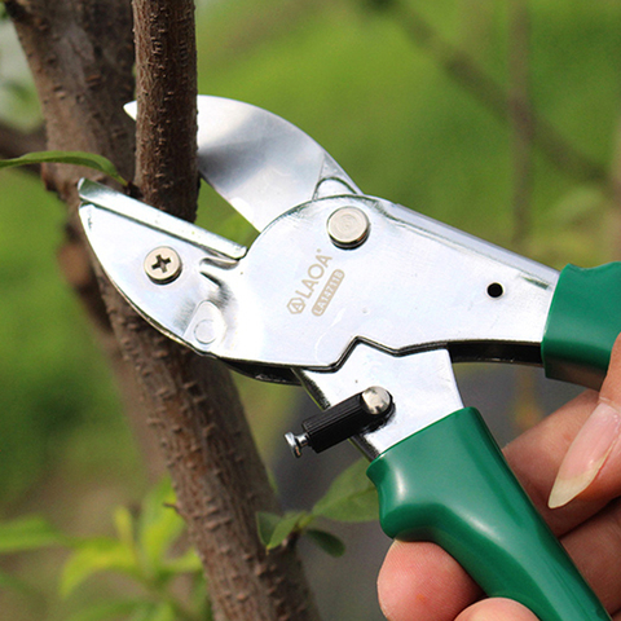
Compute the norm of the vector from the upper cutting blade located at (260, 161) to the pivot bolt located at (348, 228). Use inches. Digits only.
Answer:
1.0
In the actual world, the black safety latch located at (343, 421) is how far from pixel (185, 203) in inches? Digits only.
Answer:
2.1
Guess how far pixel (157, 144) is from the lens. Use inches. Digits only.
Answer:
7.5
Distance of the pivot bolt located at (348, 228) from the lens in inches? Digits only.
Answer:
8.3
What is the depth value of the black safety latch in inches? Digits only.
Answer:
7.7
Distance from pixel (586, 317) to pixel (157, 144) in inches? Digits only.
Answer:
3.5
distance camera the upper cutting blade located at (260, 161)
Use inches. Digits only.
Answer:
8.8
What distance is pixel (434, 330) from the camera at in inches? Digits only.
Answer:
8.1
